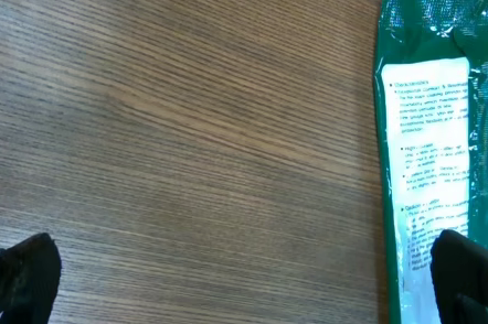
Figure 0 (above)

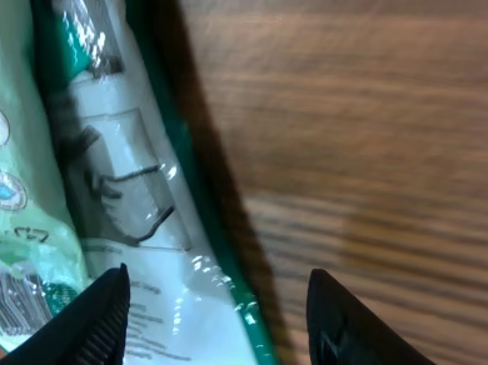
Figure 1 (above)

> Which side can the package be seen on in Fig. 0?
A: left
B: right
B
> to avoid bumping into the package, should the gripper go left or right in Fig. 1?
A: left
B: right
B
